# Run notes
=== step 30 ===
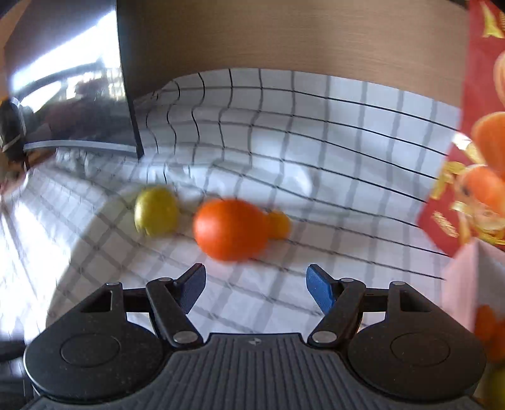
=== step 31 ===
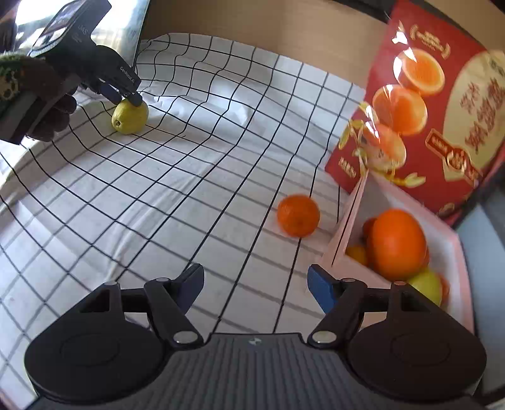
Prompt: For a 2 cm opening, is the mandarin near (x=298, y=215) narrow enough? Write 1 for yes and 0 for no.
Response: 0

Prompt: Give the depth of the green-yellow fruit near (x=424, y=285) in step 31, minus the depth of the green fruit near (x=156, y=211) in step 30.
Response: -7.0 cm

